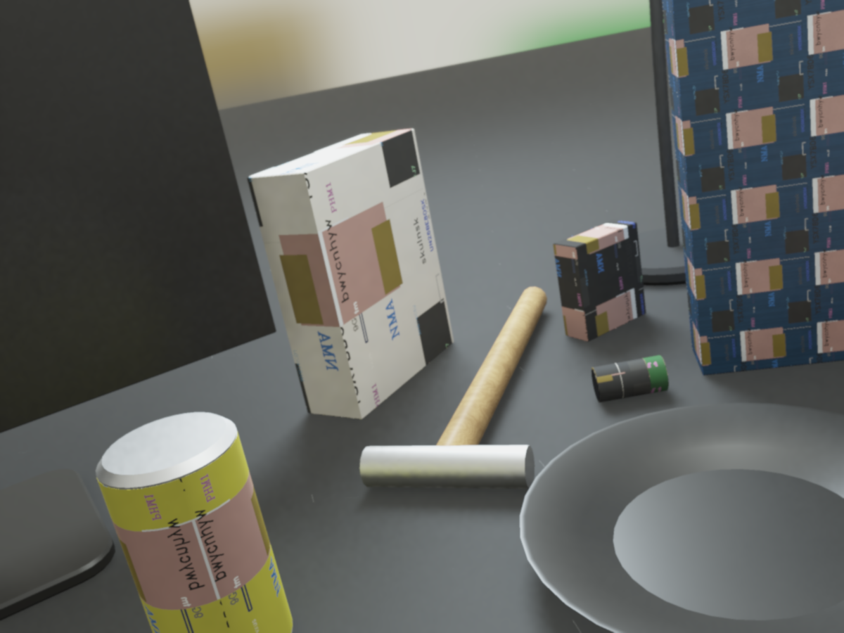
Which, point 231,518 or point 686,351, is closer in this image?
point 231,518

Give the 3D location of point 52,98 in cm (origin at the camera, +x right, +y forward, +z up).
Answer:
(-23.3, 52.8, 13.7)

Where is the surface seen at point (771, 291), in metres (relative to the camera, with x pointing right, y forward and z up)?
(0.246, 0.591, 0.018)

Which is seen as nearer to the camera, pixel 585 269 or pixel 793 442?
pixel 793 442

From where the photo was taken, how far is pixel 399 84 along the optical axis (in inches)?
161.24

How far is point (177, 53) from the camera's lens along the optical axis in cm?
56.2

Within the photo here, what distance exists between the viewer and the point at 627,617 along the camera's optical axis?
378 mm

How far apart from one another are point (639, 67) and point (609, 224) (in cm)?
218.1

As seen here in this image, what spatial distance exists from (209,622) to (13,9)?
0.379m

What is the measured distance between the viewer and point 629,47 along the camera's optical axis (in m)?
3.560

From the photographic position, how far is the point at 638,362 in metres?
0.603

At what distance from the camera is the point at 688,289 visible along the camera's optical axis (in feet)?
2.107

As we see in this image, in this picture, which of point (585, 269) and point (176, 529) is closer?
point (176, 529)

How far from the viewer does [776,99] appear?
54.6cm

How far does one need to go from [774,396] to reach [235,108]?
4.491 meters

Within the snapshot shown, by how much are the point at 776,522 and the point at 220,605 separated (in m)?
0.286

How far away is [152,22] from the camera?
0.549m
